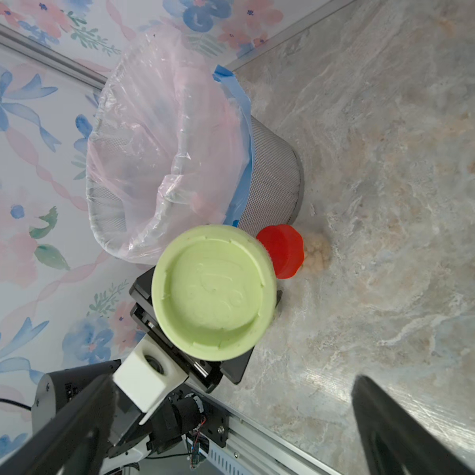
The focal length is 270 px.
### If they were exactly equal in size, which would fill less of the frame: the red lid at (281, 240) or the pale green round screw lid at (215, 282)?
the red lid

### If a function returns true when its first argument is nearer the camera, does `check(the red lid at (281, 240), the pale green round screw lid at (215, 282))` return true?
no

